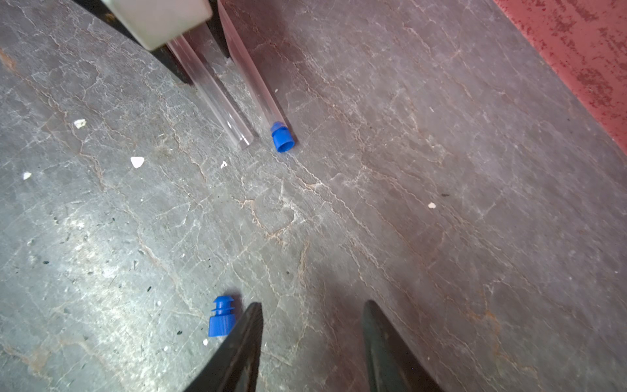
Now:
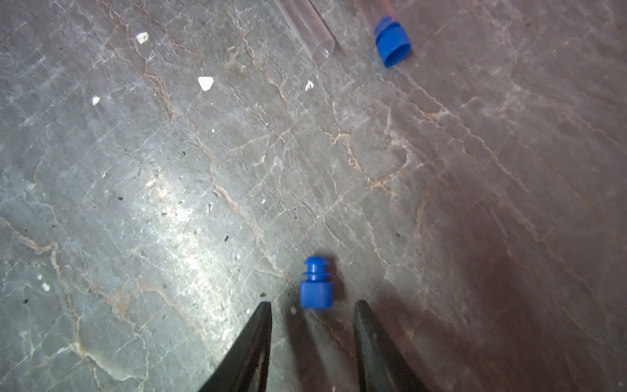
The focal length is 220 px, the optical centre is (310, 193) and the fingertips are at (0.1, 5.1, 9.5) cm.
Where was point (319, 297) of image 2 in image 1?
[223, 327]
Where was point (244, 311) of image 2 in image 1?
[162, 349]
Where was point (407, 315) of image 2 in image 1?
[293, 332]
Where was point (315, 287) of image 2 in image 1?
[220, 320]
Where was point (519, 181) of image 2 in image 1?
[366, 229]
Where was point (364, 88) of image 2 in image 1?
[265, 167]
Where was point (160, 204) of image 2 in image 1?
[87, 265]
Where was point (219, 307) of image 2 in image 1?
[139, 349]
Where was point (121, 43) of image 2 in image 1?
[58, 127]
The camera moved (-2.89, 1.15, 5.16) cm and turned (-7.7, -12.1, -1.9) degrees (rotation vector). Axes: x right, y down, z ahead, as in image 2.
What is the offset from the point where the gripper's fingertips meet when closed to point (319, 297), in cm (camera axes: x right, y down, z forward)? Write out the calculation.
Same point in image 1: (223, 327)
Lens distortion: small
Corrected for the turn = (223, 327) rotated by (7.7, 12.1, 1.9) degrees = (274, 281)
Parallax in x = 274 - 319 = -45 px
Pixels from centre = 274 - 310 = -36 px
Depth = (focal length * move right - pixels from centre * move ahead) / parallax = (220 * (-2.89) - (-36) * 5.16) / (-45) = (-635.8 - (-185.76)) / (-45) = -450.04 / (-45) = 10.0 cm
Right of the camera ≈ 0.4 cm
Down from the camera ≈ 4.4 cm
From the fingertips = (right, down, depth) - fingertips = (0.4, 4.4, 10.0) - (0.1, 5.1, 9.5) = (0.3, -0.7, 0.5) cm
If I closed now, would that point be between the fingertips? maybe
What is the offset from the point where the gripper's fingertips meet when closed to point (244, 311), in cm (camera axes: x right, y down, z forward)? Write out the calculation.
Same point in image 1: (162, 349)
Lens distortion: small, but non-square pixels can throw off triangulation
Depth ≈ 11.0 cm
Right of the camera ≈ -3.3 cm
Down from the camera ≈ 5.5 cm
From the fingertips = (right, down, depth) - fingertips = (-3.3, 5.5, 11.0) - (0.1, 5.1, 9.5) = (-3.4, 0.4, 1.5) cm
If I closed now, would that point be between the fingertips? maybe
